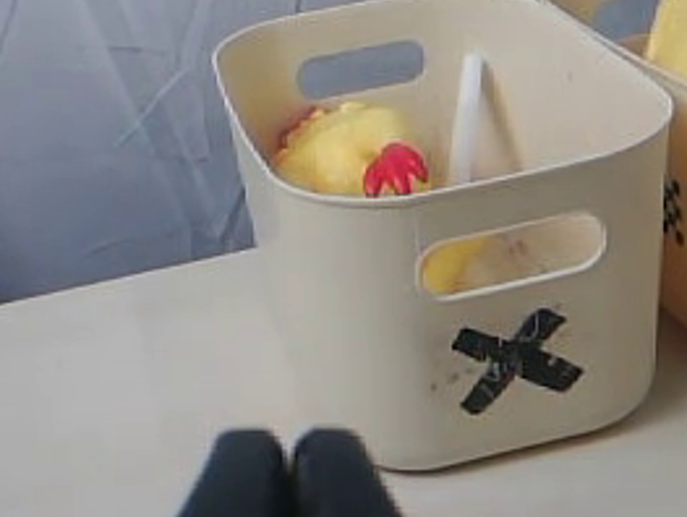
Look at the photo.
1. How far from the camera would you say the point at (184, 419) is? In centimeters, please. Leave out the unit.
64
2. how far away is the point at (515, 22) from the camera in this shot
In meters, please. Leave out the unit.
0.70
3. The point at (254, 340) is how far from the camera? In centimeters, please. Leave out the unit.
69
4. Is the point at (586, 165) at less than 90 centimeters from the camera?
yes
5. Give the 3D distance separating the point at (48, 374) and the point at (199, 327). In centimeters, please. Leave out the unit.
9
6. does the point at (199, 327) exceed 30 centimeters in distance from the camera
yes
